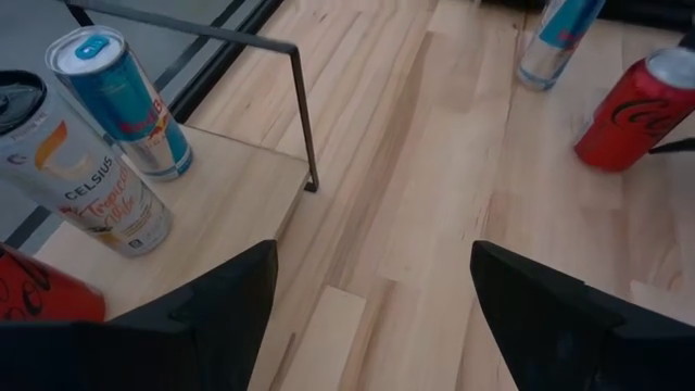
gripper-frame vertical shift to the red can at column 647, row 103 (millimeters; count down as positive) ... -29
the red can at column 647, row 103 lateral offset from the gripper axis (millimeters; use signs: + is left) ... -258
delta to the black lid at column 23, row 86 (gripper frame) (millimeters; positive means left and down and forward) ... +197, -48, +111
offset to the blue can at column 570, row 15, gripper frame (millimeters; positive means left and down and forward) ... -233, -114, +335
